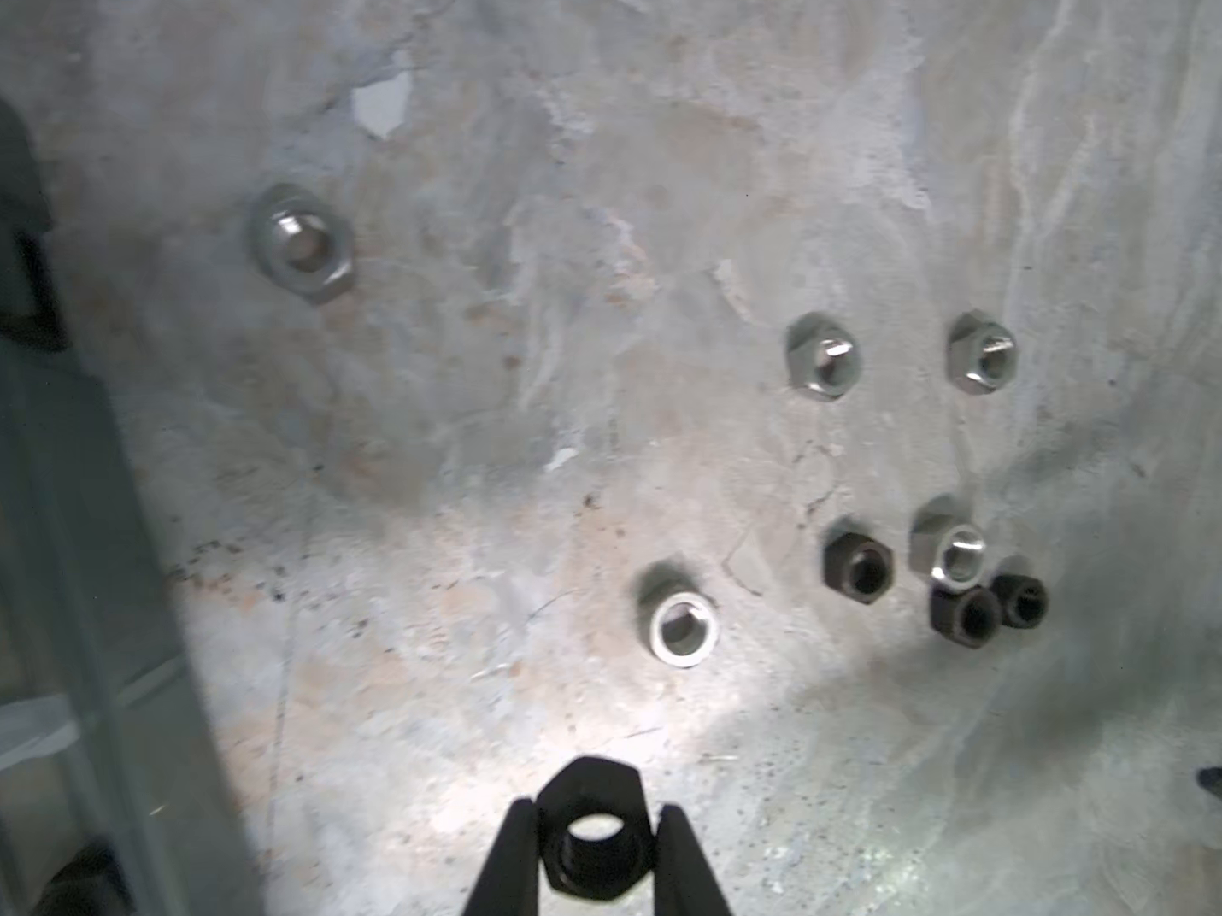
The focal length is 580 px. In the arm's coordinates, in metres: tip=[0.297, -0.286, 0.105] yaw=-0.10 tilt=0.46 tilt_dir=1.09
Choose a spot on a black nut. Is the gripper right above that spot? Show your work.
Black nut: pixel (598, 871)
Going straight down, the gripper lands at: (584, 829)
Gap right in the image ≈ 0.001 m
Gap up in the image ≈ -0.003 m
Image right, in the arm's axes = (cos(yaw), sin(yaw)) = (cos(-0.10), sin(-0.10)) = (0.995, -0.100)
Image up, in the arm's axes = (-sin(yaw), cos(yaw)) = (0.100, 0.995)
Move = gap right · image right + gap up · image up = 0.001 · (0.995, -0.100) + (-0.003) · (0.100, 0.995) = (0.001, -0.003) m
New position = tip + move = (0.297, -0.286) + (0.001, -0.003) = (0.298, -0.289) m
Distance to move = √(0.001² + (-0.003)²) = 0.003 m
Lined up (within 0.02 m)? 0.003 < 0.02, so yes
